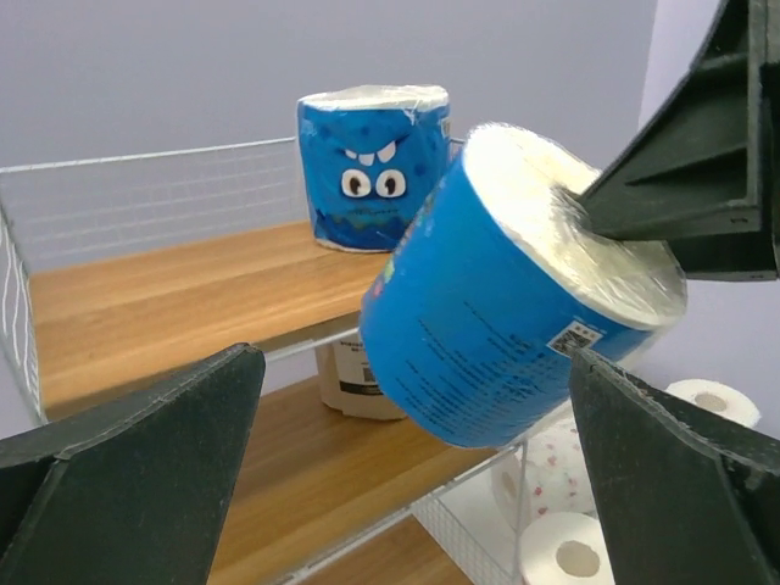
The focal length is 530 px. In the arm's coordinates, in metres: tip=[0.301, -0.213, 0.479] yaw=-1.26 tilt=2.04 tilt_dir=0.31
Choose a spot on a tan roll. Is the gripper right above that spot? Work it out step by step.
Tan roll: at (354, 380)
Going straight down, the gripper lands at: (416, 498)
Error right in the image ~ -0.065 m
Error up in the image ~ 0.249 m
Image right, in the arm's axes = (cos(yaw), sin(yaw)) = (cos(-1.26), sin(-1.26)) = (0.306, -0.952)
Image up, in the arm's axes = (-sin(yaw), cos(yaw)) = (0.952, 0.306)
Move = error right * image right + error up * image up = -0.065 * (0.306, -0.952) + 0.249 * (0.952, 0.306) = (0.217, 0.138) m
Target = tip + move = (0.301, -0.213) + (0.217, 0.138) = (0.518, -0.075) m
Length of the move = sqrt(0.217**2 + 0.138**2) = 0.257 m
Lined up (within 0.02 m)? 0.257 >= 0.02, so no
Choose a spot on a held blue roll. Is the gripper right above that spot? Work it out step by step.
Held blue roll: at (502, 293)
Going straight down, the gripper lands at: (416, 498)
Error right in the image ~ 0.030 m
Error up in the image ~ 0.042 m
Image right, in the arm's axes = (cos(yaw), sin(yaw)) = (cos(-1.26), sin(-1.26)) = (0.306, -0.952)
Image up, in the arm's axes = (-sin(yaw), cos(yaw)) = (0.952, 0.306)
Move = error right * image right + error up * image up = 0.030 * (0.306, -0.952) + 0.042 * (0.952, 0.306) = (0.049, -0.016) m
Target = tip + move = (0.301, -0.213) + (0.049, -0.016) = (0.350, -0.229) m
Length of the move = sqrt(0.049**2 + (-0.016)**2) = 0.052 m
Lined up (within 0.02 m)? 0.052 >= 0.02, so no
